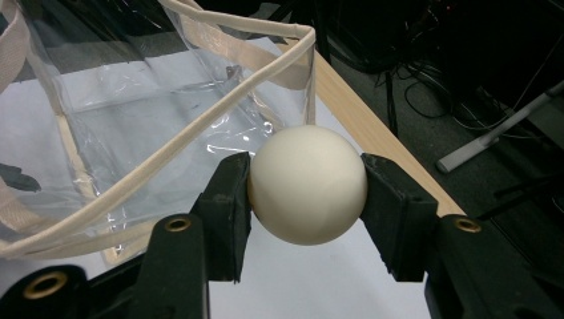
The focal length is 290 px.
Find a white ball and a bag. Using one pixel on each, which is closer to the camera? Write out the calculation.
White ball: at (307, 184), depth ≈ 8.2 cm
Bag: at (148, 93), depth ≈ 39.4 cm
Depths: 8.2 < 39.4
Answer: white ball
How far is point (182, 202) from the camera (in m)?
0.325
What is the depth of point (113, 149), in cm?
34.1
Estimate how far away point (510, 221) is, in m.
1.227
